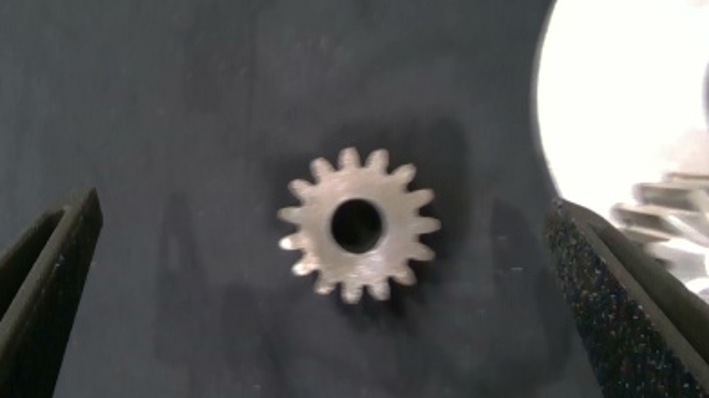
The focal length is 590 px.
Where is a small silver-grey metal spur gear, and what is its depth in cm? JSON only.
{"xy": [359, 221], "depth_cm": 17.0}
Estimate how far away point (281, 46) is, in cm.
17.8
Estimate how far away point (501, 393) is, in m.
0.185
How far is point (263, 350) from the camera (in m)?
0.191
